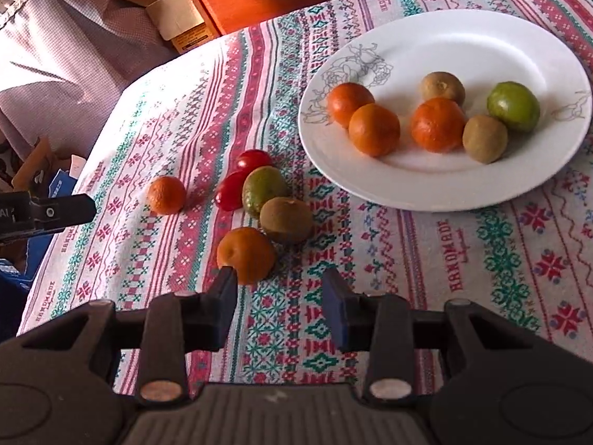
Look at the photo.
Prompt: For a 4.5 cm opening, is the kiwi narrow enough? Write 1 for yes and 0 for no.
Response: 1

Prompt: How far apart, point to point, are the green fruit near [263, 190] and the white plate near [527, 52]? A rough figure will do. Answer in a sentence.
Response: A string stretched from the green fruit to the white plate would measure 21 cm.

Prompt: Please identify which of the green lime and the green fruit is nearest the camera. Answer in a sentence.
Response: Between the green fruit and the green lime, the nearer to the camera turns out to be the green lime.

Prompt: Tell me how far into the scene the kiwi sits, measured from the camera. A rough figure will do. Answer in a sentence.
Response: The camera sees the kiwi at a depth of 21 cm.

